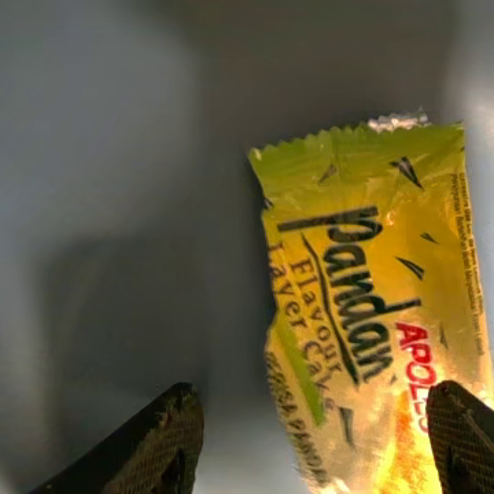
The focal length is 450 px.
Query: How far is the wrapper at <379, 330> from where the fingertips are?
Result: About 2.3 cm
